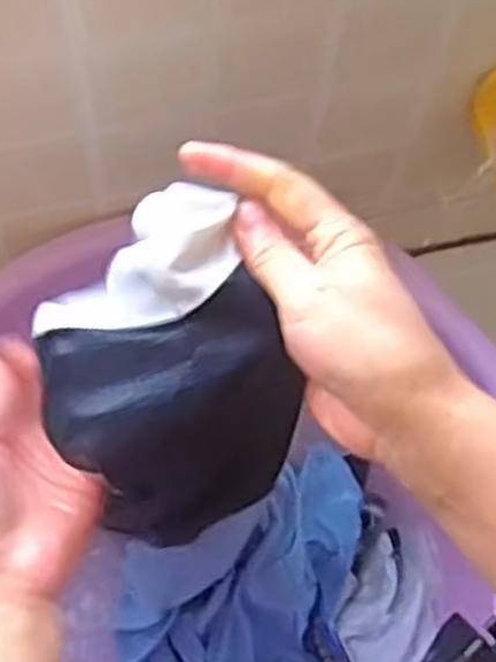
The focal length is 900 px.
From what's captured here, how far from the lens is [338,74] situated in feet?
1.792

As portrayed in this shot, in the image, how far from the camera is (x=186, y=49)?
498 mm

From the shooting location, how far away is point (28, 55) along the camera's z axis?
47.5 centimetres

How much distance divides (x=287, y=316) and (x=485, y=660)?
15.4 centimetres

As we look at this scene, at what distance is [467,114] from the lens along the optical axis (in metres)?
0.626

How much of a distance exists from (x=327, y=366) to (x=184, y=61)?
241mm

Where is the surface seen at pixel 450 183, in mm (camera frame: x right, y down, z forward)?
(157, -115, 694)

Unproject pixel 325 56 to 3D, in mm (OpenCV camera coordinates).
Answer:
(47, -166, 529)

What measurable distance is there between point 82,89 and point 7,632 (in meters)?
0.292

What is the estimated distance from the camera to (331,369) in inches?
13.65

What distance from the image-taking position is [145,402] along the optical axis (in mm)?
379

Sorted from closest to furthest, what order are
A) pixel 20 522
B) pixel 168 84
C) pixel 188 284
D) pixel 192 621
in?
pixel 188 284 < pixel 20 522 < pixel 168 84 < pixel 192 621

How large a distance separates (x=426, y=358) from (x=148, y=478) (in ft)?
0.435

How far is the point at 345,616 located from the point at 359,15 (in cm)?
38.9

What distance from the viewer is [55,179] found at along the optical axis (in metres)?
0.572

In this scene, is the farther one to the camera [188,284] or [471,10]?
[471,10]

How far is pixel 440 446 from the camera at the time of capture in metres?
0.342

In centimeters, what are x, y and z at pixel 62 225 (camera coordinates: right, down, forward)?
(-12.9, -7.3, 61.3)

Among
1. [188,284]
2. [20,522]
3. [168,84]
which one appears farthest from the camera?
[168,84]

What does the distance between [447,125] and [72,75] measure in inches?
11.12

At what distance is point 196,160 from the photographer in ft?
1.258

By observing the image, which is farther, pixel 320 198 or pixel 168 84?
pixel 168 84

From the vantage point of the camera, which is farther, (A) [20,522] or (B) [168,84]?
(B) [168,84]
